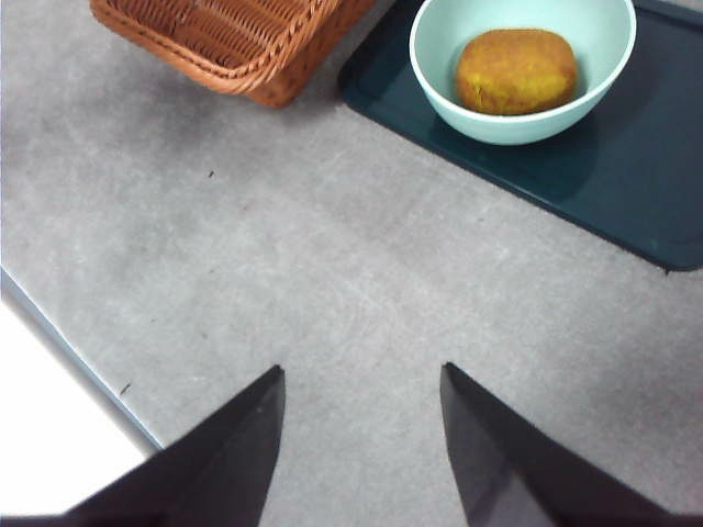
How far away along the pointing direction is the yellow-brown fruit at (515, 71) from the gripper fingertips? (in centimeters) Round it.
Approximately 20 cm
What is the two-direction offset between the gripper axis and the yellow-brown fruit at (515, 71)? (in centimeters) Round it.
Right: 9 cm; up: 7 cm
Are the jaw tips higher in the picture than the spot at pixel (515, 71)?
No
